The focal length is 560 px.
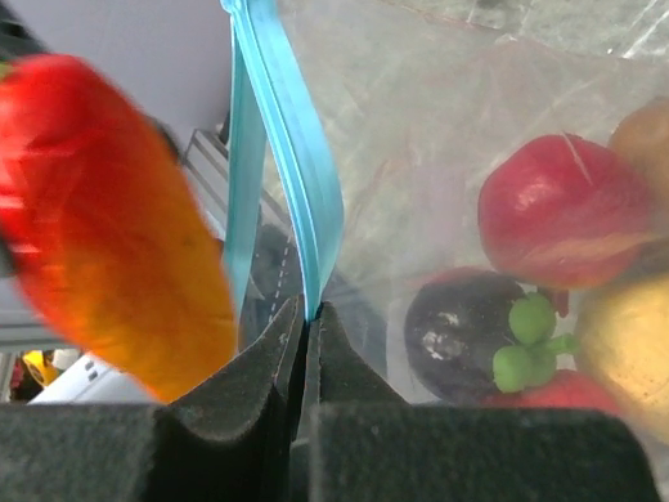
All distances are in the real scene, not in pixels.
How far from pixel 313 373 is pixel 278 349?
14mm

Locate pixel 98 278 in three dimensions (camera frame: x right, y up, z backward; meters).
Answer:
(-0.056, -0.007, -0.132)

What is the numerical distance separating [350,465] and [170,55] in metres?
0.66

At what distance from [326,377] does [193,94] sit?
0.63 meters

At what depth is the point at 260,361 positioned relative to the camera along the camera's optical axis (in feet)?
0.32

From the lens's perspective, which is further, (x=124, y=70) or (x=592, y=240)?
(x=124, y=70)

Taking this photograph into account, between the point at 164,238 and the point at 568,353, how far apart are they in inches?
8.13

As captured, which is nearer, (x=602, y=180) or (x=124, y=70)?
(x=602, y=180)

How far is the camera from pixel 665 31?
1.039 ft

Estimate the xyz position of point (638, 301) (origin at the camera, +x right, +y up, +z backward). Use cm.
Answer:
(14.1, -2.4, -25.9)

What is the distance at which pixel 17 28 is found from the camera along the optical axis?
0.19 meters

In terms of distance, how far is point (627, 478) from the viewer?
0.03m

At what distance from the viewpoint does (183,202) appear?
146mm

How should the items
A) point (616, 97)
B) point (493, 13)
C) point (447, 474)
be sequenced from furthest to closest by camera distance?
1. point (493, 13)
2. point (616, 97)
3. point (447, 474)

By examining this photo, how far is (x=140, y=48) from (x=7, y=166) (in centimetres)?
53.6

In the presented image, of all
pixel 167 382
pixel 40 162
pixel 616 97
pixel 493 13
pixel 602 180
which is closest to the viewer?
pixel 40 162

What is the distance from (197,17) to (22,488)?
648 millimetres

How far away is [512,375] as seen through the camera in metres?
0.26

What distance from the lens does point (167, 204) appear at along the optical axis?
14.1 cm

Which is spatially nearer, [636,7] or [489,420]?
[489,420]

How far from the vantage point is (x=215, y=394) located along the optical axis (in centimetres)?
8.3

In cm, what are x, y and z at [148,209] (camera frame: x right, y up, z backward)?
(-4.5, 1.0, -13.4)

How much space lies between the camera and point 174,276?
0.15m
